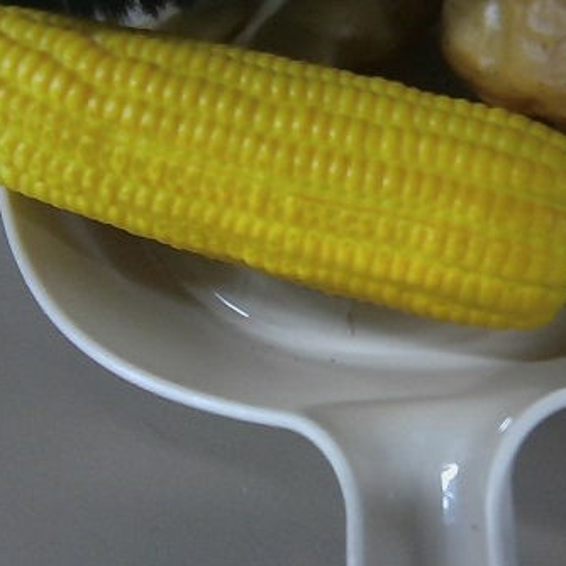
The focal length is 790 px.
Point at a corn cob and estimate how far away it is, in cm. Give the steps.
Pixel: (363, 188)
Edges: (240, 262), (289, 60)
Span in the image = √((289 − 240)² + (262 − 60)²) = 208 px
Real span ≈ 4.7 cm
Depth = focal length × real span / span in the image = 790 × 4.7 / 208 = 17.9 cm
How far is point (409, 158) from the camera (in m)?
0.171
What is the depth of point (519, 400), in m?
0.156
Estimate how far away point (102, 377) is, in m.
0.259
